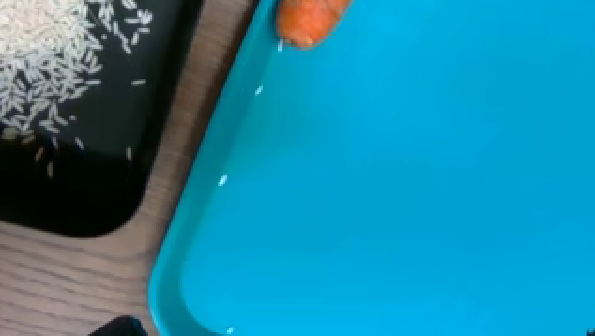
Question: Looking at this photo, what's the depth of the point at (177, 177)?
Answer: 32.1 centimeters

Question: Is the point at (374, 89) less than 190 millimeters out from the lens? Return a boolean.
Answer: False

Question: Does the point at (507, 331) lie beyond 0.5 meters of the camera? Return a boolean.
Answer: False

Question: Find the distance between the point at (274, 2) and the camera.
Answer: 29.3 centimeters

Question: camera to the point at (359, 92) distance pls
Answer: 31.8 centimeters

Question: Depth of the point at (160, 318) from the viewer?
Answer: 32.5 centimeters

